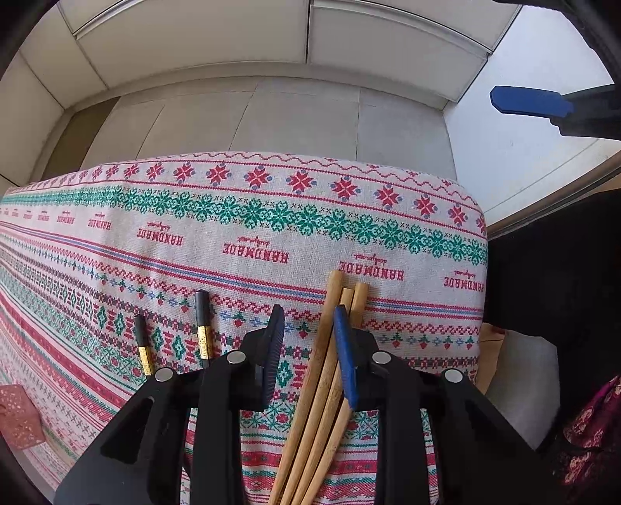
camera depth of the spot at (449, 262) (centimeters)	13.6
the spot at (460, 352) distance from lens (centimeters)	12.3
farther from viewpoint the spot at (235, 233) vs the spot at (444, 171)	spot at (444, 171)
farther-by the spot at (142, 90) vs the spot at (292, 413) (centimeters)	42.4
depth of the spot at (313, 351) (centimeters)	12.2
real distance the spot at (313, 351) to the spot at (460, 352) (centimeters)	9.7
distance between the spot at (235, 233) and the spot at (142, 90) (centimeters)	89.6
